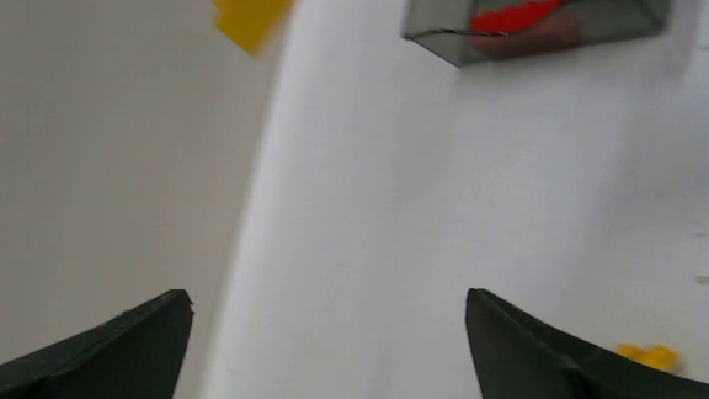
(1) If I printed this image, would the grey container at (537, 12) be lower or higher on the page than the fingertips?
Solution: In the image, the grey container at (537, 12) appears higher than the fingertips.
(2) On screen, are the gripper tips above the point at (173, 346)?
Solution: Yes.
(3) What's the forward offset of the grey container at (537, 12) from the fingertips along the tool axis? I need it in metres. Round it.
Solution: I'd say 0.22 metres.
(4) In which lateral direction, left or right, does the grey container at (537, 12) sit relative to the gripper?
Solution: From what I can see, right.
